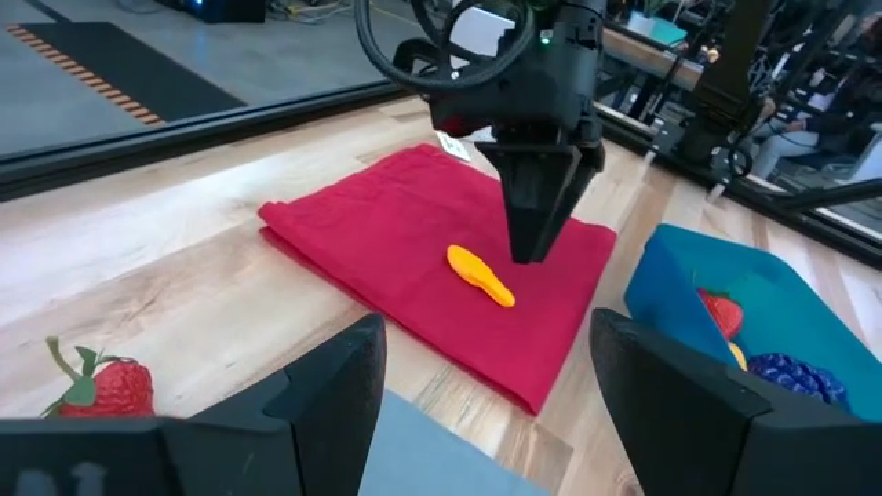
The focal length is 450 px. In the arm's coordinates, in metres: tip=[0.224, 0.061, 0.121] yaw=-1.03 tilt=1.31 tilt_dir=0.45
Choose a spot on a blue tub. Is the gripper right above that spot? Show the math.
Blue tub: pixel (669, 310)
Where the gripper would land: below the image
Gap right in the image ≈ 0.184 m
Gap up in the image ≈ 0.154 m
Image right, in the arm's axes = (cos(yaw), sin(yaw)) = (cos(-1.03), sin(-1.03)) = (0.515, -0.857)
Image up, in the arm's axes = (-sin(yaw), cos(yaw)) = (0.857, 0.515)
Move = gap right × image right + gap up × image up = 0.184 × (0.515, -0.857) + 0.154 × (0.857, 0.515) = (0.227, -0.078) m
New position = tip + move = (0.224, 0.061) + (0.227, -0.078) = (0.451, -0.017) m
Distance to move = √(0.227² + (-0.078)²) = 0.240 m
Lined up (within 0.02 m)? 0.240 ≥ 0.02, so no
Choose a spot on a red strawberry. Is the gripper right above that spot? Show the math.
Red strawberry: pixel (726, 314)
Where the gripper would land: below the image
Gap right in the image ≈ 0.246 m
Gap up in the image ≈ 0.173 m
Image right, in the arm's axes = (cos(yaw), sin(yaw)) = (cos(-1.03), sin(-1.03)) = (0.515, -0.857)
Image up, in the arm's axes = (-sin(yaw), cos(yaw)) = (0.857, 0.515)
Move = gap right × image right + gap up × image up = 0.246 × (0.515, -0.857) + 0.173 × (0.857, 0.515) = (0.275, -0.122) m
New position = tip + move = (0.224, 0.061) + (0.275, -0.122) = (0.499, -0.061) m
Distance to move = √(0.275² + (-0.122)²) = 0.301 m
Lined up (within 0.02 m)? 0.301 ≥ 0.02, so no
